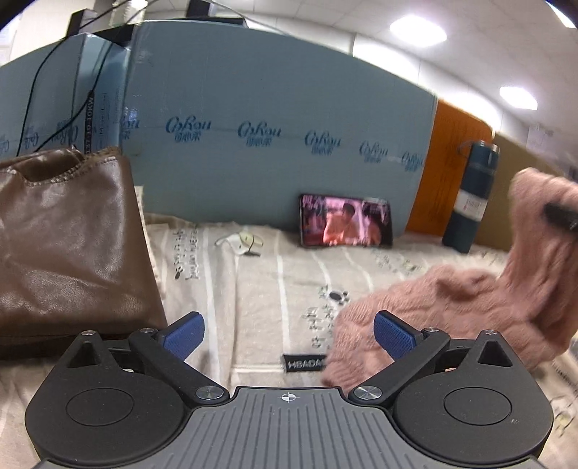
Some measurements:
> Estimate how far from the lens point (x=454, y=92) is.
344.7 cm from the camera.
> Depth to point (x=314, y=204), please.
It's roughly 36.3 cm from the lens.
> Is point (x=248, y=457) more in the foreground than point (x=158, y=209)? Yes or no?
yes
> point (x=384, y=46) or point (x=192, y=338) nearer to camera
I'd say point (x=192, y=338).
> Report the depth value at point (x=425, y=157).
Somewhere near 41.2 cm.
